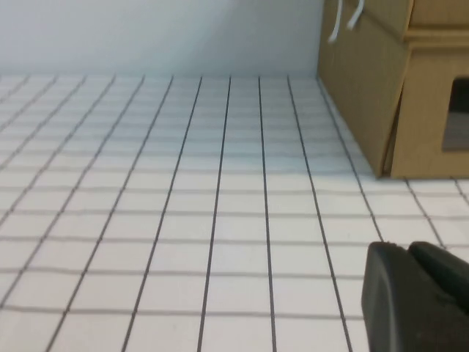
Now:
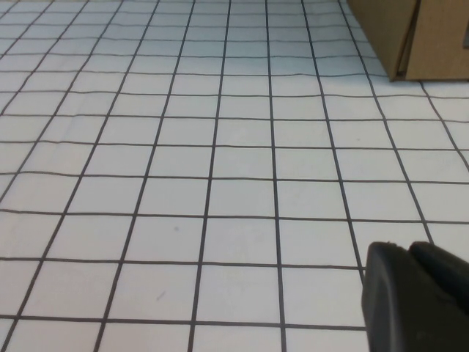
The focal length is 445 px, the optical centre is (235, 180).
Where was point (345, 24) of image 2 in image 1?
[333, 124]
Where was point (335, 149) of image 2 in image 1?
[327, 244]
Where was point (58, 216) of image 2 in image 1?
[60, 314]
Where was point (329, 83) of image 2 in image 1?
[320, 178]
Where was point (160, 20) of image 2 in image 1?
[163, 120]
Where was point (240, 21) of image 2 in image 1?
[237, 121]
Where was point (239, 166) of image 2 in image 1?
[236, 262]
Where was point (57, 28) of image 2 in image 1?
[67, 128]
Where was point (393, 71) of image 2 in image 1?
[378, 169]
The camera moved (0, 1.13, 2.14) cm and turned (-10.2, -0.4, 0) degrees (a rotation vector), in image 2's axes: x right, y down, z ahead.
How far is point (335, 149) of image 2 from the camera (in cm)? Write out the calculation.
Match in image 1: (327, 244)
Lens distortion: small
Without the rotation = (327, 244) rotated by (10.2, 0.4, 0) degrees = (329, 164)
Parallax in y = 164 - 149 = 15 px
Pixels from centre = 164 - 180 = -16 px
Depth = (focal length * move down - pixels from centre * move ahead) / parallax = (445 * 1.13 - (-16) * 2.14) / 15 = (502.85 - (-34.24)) / 15 = 537.09 / 15 = 35.8 cm
